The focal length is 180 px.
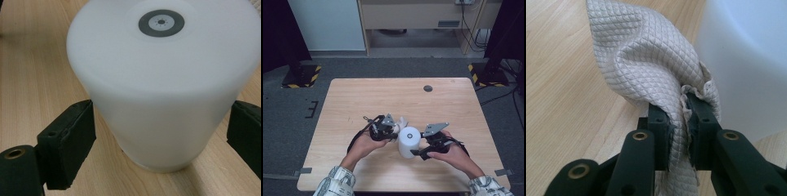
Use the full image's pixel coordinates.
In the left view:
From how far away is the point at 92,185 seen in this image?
15.6 cm

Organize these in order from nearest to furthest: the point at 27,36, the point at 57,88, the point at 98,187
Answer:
the point at 98,187, the point at 57,88, the point at 27,36

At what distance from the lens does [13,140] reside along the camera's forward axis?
19.4cm

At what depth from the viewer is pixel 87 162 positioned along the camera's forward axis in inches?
6.61

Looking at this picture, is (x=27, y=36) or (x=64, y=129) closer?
(x=64, y=129)

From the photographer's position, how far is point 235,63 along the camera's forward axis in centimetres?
5.9

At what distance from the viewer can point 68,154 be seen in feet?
0.234

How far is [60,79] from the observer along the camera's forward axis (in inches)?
9.09

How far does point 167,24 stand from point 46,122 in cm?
17.7

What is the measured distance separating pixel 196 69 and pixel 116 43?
32 millimetres

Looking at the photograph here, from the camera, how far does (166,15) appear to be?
71 millimetres

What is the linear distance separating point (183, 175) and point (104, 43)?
0.425ft

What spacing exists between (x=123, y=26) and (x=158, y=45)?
1.8 centimetres

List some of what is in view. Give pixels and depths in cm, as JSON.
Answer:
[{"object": "white container", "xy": [165, 82], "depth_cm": 5.9}]

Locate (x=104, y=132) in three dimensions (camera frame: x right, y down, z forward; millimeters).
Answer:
(-26, 35, 181)

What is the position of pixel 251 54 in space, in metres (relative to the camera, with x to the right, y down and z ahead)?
(0.044, -0.016, 0.060)

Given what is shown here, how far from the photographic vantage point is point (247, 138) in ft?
0.251

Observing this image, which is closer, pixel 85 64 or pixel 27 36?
pixel 85 64
